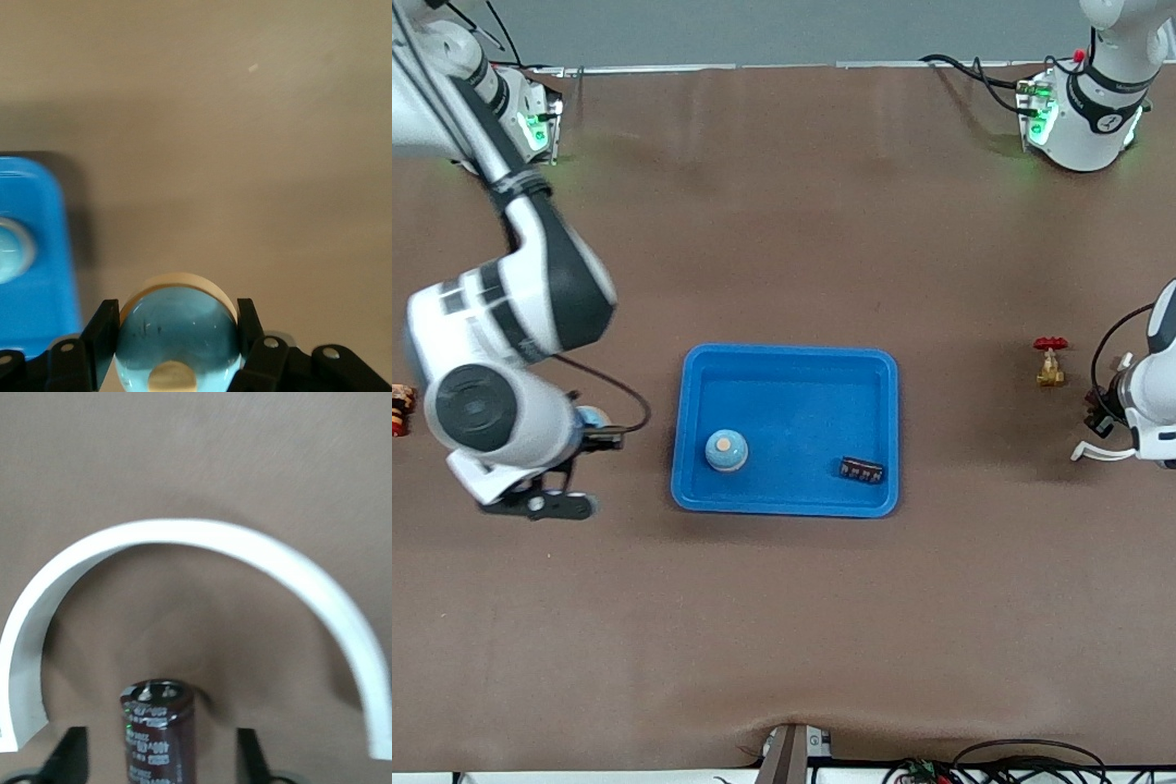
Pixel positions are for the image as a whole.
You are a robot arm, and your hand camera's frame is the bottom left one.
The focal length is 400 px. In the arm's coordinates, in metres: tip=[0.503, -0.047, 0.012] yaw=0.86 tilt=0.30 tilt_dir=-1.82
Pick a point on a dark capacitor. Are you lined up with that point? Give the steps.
Dark capacitor: at (156, 766)
Going straight down, the gripper lands at: (160, 760)
Error right in the image ≈ 0.003 m
Error up in the image ≈ 0.006 m
Image right, in the arm's axes = (cos(yaw), sin(yaw)) = (cos(0.86), sin(0.86)) = (0.652, 0.758)
Image up, in the arm's axes = (-sin(yaw), cos(yaw)) = (-0.758, 0.652)
Move = error right * image right + error up * image up = 0.003 * (0.652, 0.758) + 0.006 * (-0.758, 0.652) = (-0.003, 0.006) m
Target = tip + move = (0.503, -0.047) + (-0.003, 0.006) = (0.500, -0.041) m
Distance to move = sqrt((-0.003)^2 + 0.006^2) = 0.007 m
Lined up (within 0.02 m)? 0.007 < 0.02, so yes
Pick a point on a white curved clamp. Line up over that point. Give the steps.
White curved clamp: at (193, 540)
Going straight down, the gripper lands at: (160, 760)
Error right in the image ≈ 0.017 m
Error up in the image ≈ 0.090 m
Image right, in the arm's axes = (cos(yaw), sin(yaw)) = (cos(0.86), sin(0.86)) = (0.652, 0.758)
Image up, in the arm's axes = (-sin(yaw), cos(yaw)) = (-0.758, 0.652)
Move = error right * image right + error up * image up = 0.017 * (0.652, 0.758) + 0.090 * (-0.758, 0.652) = (-0.057, 0.072) m
Target = tip + move = (0.503, -0.047) + (-0.057, 0.072) = (0.446, 0.025) m
Distance to move = sqrt((-0.057)^2 + 0.072^2) = 0.092 m
Already lined up (within 0.02 m)? 0.092 >= 0.02, so no
